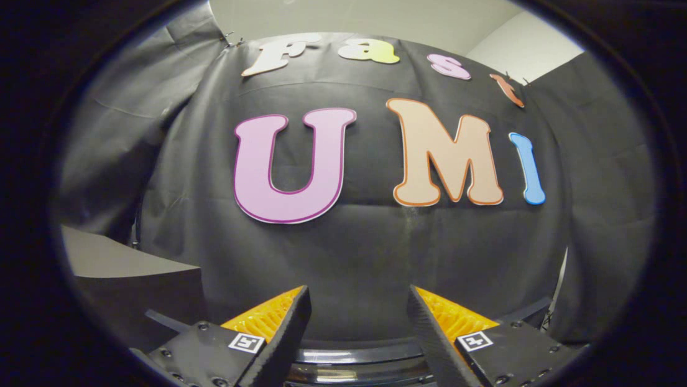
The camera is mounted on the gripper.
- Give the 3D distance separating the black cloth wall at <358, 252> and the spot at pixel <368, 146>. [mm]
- 255 millimeters
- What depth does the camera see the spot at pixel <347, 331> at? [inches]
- 13.4 inches
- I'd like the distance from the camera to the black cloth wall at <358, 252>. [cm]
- 37.9 centimeters
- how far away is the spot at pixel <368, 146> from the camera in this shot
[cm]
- 42.8 centimeters
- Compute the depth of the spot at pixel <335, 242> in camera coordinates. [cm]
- 38.2 centimeters
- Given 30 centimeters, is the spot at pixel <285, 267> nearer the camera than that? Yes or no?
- no
